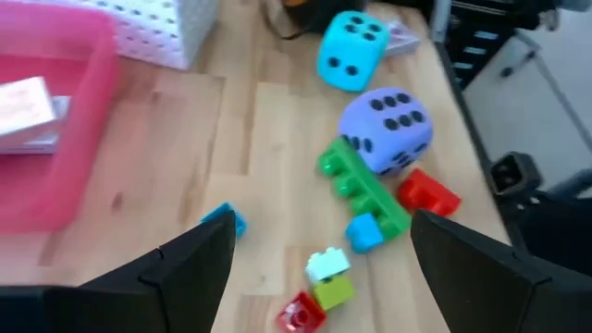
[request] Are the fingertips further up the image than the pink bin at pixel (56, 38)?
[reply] no
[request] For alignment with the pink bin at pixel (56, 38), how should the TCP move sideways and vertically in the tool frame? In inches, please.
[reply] left: 12.1 / up: 3.2
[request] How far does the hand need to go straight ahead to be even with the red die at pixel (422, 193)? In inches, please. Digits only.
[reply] 8.5
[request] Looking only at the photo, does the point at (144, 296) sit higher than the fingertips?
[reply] no
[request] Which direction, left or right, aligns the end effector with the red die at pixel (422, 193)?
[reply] right
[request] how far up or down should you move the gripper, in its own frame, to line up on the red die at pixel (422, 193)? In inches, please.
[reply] down: 3.4
